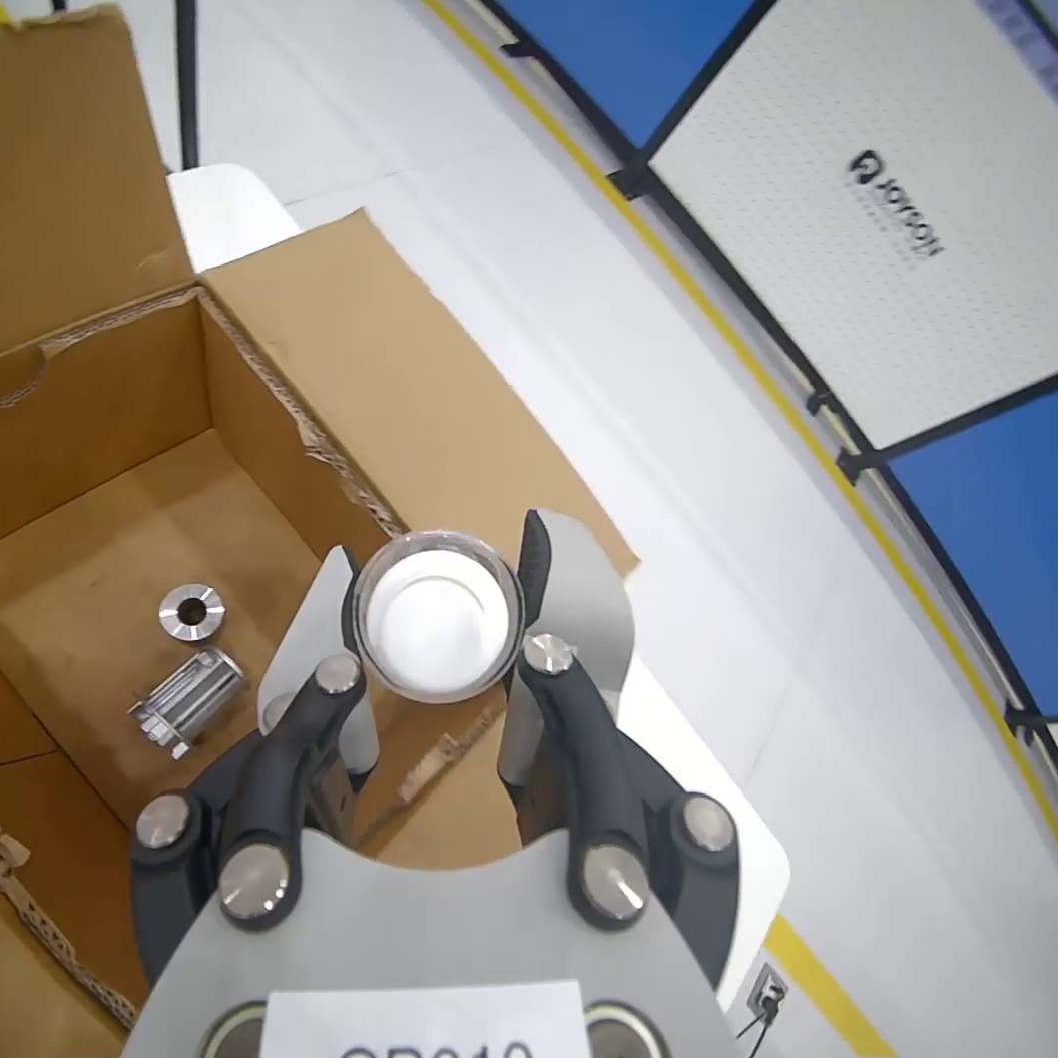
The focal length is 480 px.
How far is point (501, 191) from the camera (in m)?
1.59
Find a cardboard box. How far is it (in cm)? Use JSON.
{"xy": [68, 428], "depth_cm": 29.4}
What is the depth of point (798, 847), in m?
1.33
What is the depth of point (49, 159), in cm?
18.1
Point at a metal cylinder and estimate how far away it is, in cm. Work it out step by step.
Location: (206, 681)
Edges: (168, 677), (210, 719)
Size in pixels = √((210 − 168)² + (719 − 677)²) = 59 px
Real size ≈ 3.8 cm
Distance = focal length × real size ÷ size in pixels = 480 × 3.8 ÷ 59 = 30.9 cm
